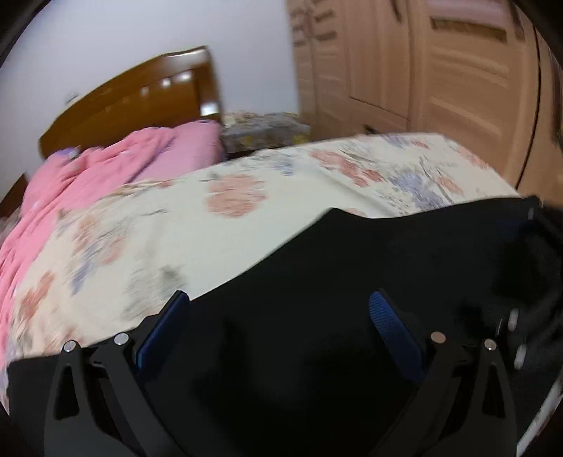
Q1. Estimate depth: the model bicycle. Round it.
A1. Not in the image

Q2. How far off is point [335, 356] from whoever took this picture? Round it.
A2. 5 inches

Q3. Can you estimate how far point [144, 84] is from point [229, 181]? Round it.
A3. 57 inches

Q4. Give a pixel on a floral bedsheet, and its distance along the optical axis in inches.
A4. [211, 218], 11 inches

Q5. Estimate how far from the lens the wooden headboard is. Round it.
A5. 41 inches

